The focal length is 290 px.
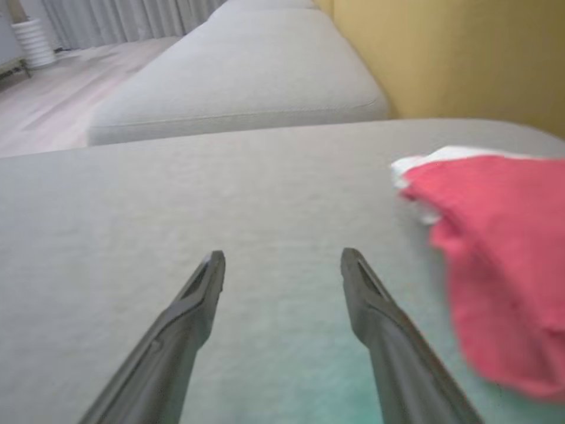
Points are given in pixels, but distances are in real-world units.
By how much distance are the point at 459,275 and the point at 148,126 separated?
1.663 ft

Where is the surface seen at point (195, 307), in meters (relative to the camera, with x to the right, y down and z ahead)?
(-0.025, 0.027, 0.081)

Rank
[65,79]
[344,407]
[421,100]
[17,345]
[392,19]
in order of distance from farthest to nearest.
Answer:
[65,79], [392,19], [421,100], [17,345], [344,407]

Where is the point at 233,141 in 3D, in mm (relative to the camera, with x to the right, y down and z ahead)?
(-53, -74, 314)

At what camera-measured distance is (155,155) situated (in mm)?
298

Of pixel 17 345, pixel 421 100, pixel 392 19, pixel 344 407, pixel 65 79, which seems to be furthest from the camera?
pixel 65 79

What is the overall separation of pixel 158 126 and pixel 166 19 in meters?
3.38

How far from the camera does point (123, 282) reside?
0.546ft

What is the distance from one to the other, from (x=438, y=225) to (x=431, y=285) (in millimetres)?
34

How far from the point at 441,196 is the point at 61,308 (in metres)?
0.21

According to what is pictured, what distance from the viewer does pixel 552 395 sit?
0.10m

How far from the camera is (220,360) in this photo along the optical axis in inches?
5.17

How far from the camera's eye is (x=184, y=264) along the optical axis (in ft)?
0.57

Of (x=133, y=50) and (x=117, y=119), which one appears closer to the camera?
(x=117, y=119)

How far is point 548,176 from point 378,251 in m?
0.10

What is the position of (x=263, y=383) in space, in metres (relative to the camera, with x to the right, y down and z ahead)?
(-0.009, 0.077, 0.123)

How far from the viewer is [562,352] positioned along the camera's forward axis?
0.10m

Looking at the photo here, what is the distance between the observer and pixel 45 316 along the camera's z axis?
15.1cm

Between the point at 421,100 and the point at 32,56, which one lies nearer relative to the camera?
the point at 421,100

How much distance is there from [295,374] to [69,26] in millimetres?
4281

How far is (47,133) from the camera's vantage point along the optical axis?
4.615 feet

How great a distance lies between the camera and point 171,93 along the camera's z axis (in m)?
0.53

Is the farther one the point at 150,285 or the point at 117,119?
the point at 117,119
